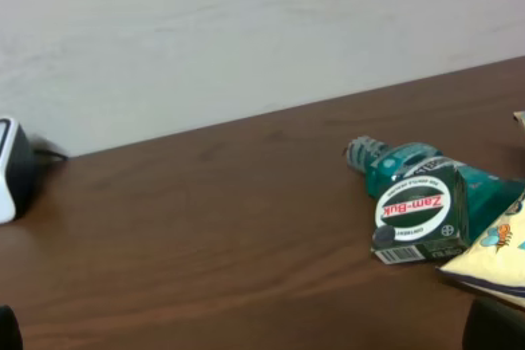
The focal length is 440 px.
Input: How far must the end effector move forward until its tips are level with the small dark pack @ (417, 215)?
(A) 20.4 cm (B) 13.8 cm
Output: A
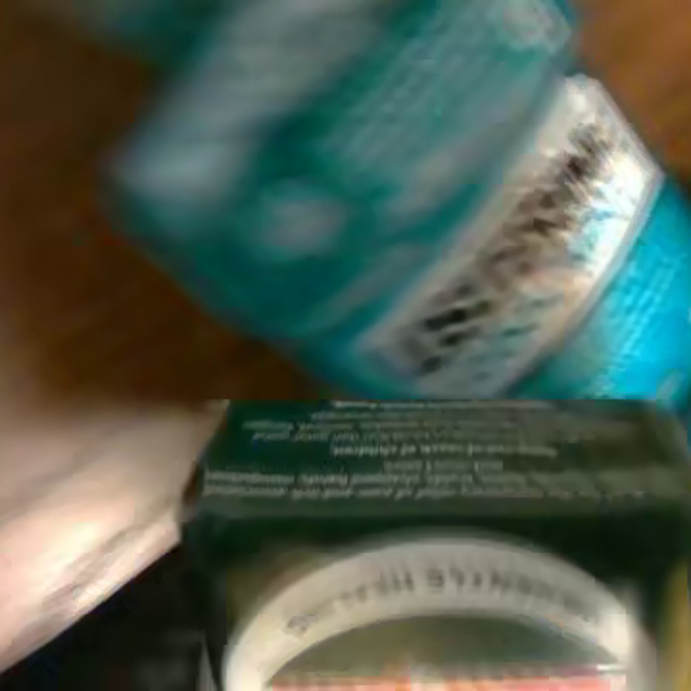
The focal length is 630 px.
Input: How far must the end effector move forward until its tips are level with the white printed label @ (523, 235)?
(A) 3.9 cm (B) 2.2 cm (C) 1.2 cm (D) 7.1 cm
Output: B
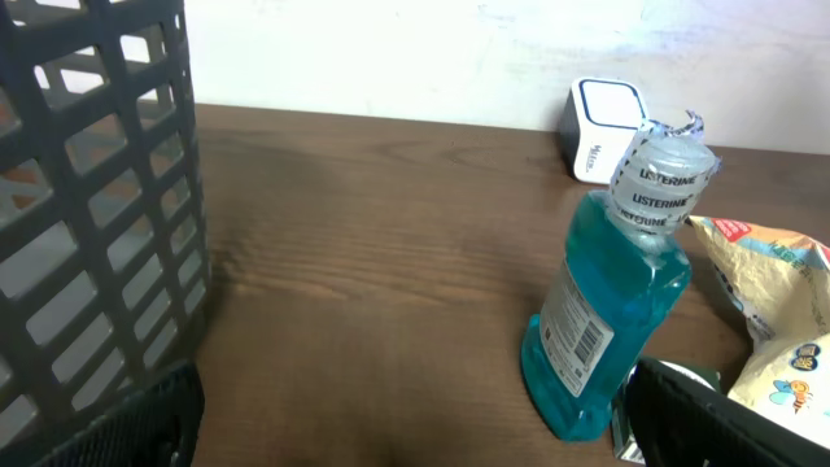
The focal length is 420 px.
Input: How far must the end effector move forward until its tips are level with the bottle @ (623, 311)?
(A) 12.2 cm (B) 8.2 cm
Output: B
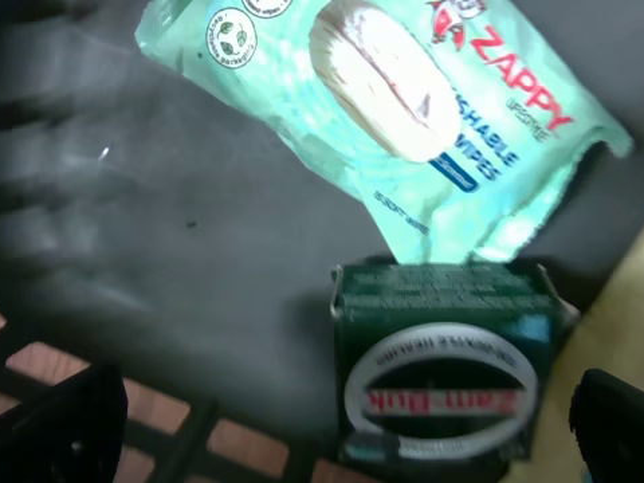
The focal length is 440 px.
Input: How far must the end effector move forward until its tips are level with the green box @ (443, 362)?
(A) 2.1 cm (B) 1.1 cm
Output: A
